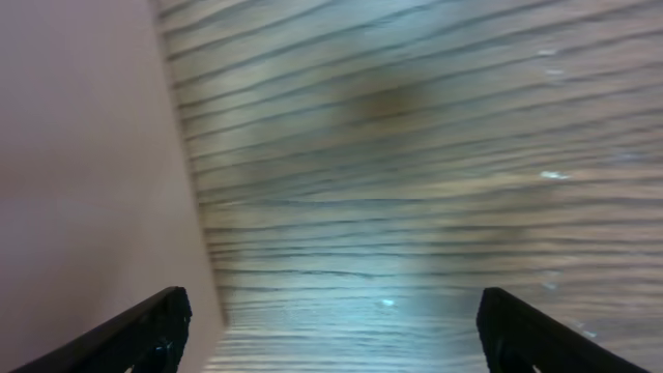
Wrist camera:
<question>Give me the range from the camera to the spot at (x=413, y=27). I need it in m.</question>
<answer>It's 0.124 m away.</answer>
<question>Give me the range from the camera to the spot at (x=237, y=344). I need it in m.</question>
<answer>It's 0.176 m away.</answer>
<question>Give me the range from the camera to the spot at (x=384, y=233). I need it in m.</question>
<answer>It's 0.149 m away.</answer>
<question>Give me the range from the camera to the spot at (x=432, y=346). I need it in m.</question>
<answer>It's 0.164 m away.</answer>
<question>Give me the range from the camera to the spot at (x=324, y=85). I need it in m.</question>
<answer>It's 0.133 m away.</answer>
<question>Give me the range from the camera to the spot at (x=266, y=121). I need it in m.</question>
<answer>It's 0.140 m away.</answer>
